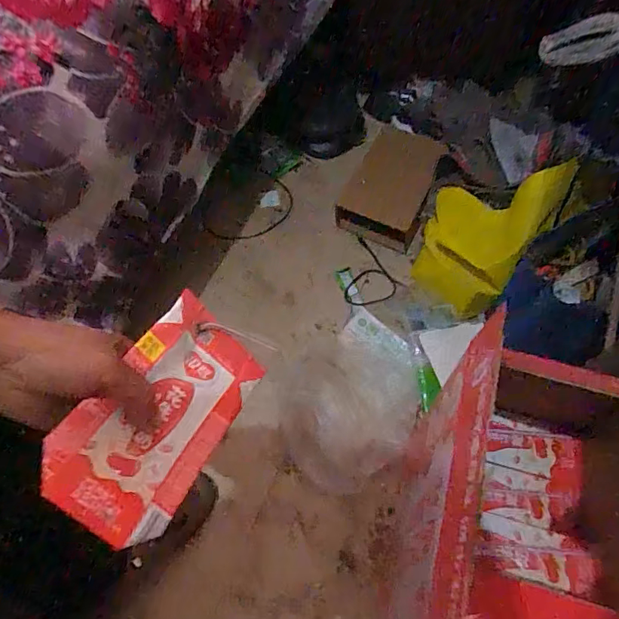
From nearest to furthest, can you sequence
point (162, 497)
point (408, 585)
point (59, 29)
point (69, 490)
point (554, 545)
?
point (69, 490) → point (162, 497) → point (554, 545) → point (59, 29) → point (408, 585)

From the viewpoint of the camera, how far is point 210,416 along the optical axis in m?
0.334

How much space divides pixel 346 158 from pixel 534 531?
0.703 meters

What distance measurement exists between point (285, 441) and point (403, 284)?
308 millimetres

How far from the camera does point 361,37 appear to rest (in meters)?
0.657

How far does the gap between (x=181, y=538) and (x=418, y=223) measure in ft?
1.927

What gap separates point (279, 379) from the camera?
68.6 centimetres

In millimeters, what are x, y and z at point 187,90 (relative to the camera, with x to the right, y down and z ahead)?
(-142, -254, 558)

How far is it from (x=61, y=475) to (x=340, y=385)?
0.451 m

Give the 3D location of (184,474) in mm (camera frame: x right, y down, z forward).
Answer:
(-81, 107, 311)

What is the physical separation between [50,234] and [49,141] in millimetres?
84

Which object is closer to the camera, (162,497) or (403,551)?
(162,497)

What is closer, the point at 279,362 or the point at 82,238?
the point at 82,238

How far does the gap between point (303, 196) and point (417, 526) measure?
22.51 inches

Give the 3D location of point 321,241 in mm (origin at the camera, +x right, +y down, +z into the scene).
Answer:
(22, -121, 851)

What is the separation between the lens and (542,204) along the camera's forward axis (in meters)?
0.652

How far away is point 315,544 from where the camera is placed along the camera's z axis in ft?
2.011

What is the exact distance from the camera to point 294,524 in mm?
624

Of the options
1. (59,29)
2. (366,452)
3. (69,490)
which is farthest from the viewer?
(366,452)

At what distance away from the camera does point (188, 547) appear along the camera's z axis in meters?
0.606

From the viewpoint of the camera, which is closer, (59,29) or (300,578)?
(59,29)

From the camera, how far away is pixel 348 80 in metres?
0.789

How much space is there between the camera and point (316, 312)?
772 millimetres
